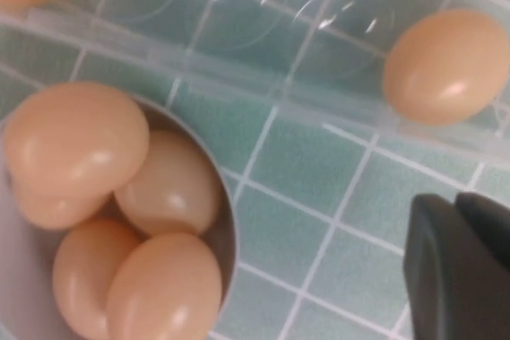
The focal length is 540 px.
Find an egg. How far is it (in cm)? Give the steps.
Position in the image: (448, 66)
Opposite edges: (415, 24), (480, 110)
Size in pixels = sqrt((480 - 415)^2 + (110 - 24)^2) = 108 px
True size: about 4.0 cm
Distance = focal length * true size / size in pixels = 540 * 4.0 / 108 = 20.0 cm
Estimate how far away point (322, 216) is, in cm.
26.0
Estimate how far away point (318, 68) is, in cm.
24.8
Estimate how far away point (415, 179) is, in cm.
25.2
